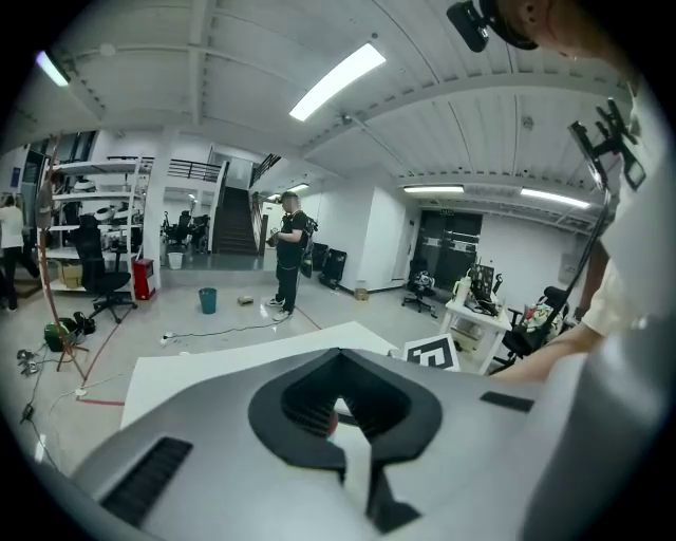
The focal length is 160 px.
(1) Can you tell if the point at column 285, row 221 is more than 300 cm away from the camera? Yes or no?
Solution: no
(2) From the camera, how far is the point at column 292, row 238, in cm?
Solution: 172.6 cm.
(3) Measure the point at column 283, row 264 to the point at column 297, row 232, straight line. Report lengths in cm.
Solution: Estimated: 46.6 cm.
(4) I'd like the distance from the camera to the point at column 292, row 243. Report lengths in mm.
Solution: Its depth is about 1848 mm.
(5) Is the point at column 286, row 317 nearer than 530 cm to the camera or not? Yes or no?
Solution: yes
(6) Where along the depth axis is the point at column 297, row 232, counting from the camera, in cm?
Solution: About 173.3 cm from the camera.
